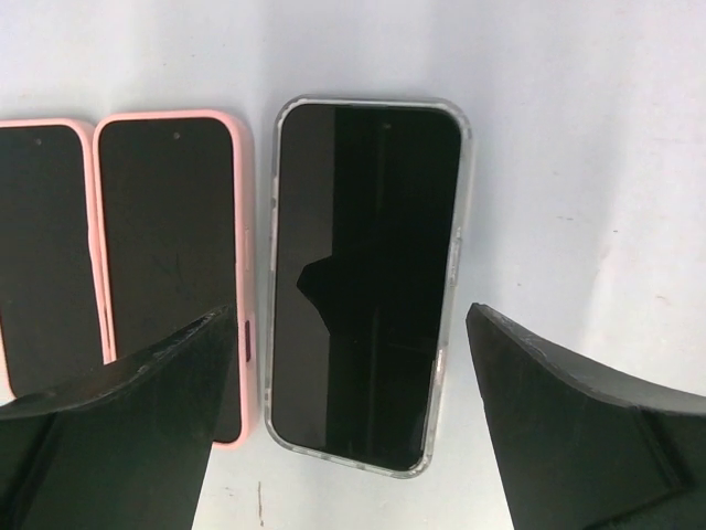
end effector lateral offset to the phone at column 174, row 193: left 8 cm
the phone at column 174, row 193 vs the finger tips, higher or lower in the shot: higher
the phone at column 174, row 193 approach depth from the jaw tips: 6 cm
